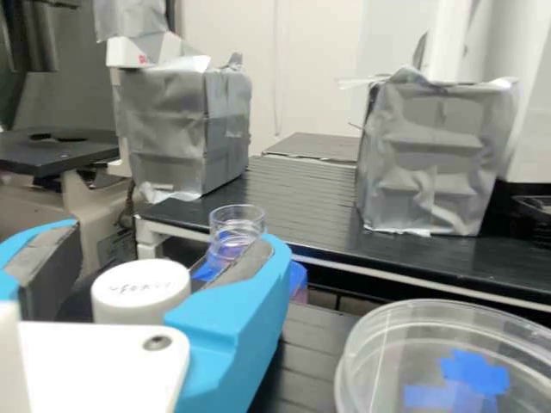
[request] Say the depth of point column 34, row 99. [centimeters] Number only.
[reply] 101.6
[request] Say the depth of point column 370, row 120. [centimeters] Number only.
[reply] 30.2
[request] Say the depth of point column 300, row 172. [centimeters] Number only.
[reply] 45.9
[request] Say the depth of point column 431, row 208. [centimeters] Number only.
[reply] 29.3
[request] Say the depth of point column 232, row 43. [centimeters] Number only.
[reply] 115.9
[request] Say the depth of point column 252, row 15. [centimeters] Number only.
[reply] 110.9
